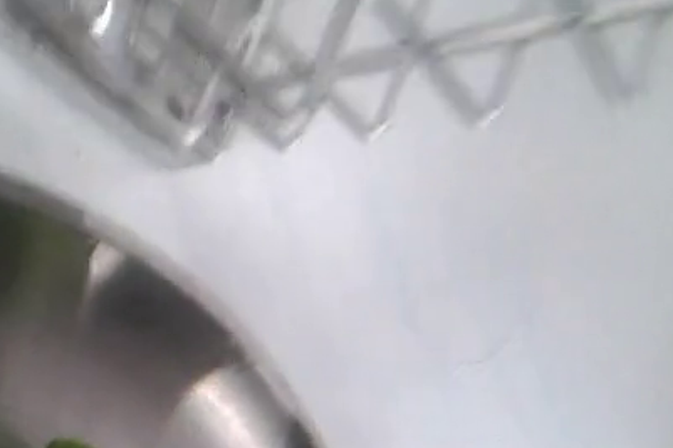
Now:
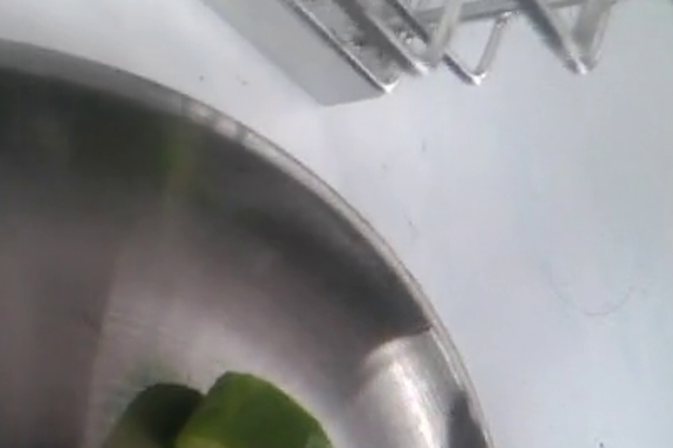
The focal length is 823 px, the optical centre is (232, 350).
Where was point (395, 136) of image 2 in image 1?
[245, 201]
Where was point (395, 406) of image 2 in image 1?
out of view
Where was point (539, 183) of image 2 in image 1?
[403, 241]
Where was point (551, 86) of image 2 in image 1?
[410, 148]
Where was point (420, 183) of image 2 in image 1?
[274, 245]
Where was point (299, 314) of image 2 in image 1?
[143, 377]
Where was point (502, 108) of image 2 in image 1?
[359, 171]
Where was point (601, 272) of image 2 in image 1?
[474, 323]
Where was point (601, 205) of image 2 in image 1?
[471, 259]
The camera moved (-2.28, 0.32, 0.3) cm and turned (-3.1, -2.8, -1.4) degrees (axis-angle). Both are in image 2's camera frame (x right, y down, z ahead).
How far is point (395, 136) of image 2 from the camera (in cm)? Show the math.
In image 1: (245, 201)
Lens distortion: small
With the camera's turn undone = (245, 201) rotated by (3.1, 2.8, 1.4) degrees = (290, 155)
Parallax in x = 290 - 395 = -105 px
Pixels from centre = 290 - 232 = 58 px
Depth = (focal length · move right - pixels from centre · move ahead) / parallax = (823 · (-2.28) - 58 · 0.3) / (-105) = (-1876.44 - 17.4) / (-105) = -1893.84 / (-105) = 18.0 cm
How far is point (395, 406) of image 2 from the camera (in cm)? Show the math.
In image 1: out of view, so can't triangulate
Depth ≈ 18.2 cm
